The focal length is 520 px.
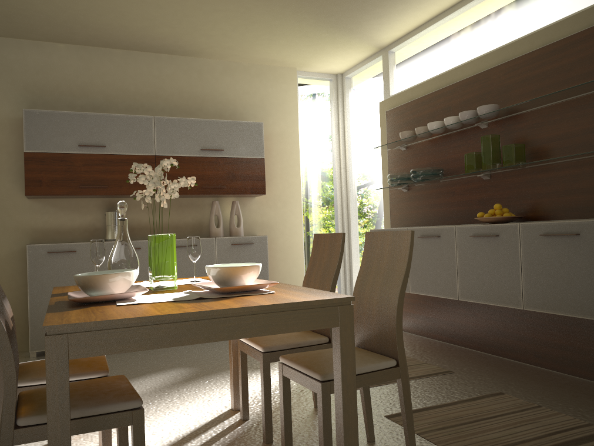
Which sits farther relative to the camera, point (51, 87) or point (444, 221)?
point (51, 87)

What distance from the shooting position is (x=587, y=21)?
3.36m

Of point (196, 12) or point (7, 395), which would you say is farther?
point (196, 12)

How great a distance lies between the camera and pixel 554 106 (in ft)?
11.7

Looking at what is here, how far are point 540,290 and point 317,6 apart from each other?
296 cm

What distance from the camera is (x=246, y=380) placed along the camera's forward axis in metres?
2.90

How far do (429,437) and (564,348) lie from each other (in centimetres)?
154

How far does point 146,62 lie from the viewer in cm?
550

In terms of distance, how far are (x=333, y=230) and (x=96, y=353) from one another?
5.07m

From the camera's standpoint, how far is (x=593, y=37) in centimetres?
328

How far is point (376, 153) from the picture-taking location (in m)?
5.88

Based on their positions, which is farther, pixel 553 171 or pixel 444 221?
pixel 444 221

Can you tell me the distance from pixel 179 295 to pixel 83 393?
1.60ft

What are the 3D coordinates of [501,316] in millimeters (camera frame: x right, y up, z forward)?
(1584, -726, 4038)

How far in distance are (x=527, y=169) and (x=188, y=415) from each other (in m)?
2.85

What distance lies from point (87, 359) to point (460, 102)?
11.5 feet

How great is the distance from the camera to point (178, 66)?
18.5 ft

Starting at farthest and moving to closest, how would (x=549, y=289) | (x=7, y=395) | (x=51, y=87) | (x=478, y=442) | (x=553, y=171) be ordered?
(x=51, y=87) > (x=553, y=171) > (x=549, y=289) > (x=478, y=442) > (x=7, y=395)

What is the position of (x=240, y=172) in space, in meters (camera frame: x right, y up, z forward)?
(-0.60, 0.53, 5.52)

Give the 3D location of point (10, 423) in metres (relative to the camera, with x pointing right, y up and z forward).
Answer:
(-0.90, -0.63, 1.63)

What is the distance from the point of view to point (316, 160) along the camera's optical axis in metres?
6.40

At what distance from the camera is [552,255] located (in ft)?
10.5

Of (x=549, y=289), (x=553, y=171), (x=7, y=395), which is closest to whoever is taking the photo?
(x=7, y=395)
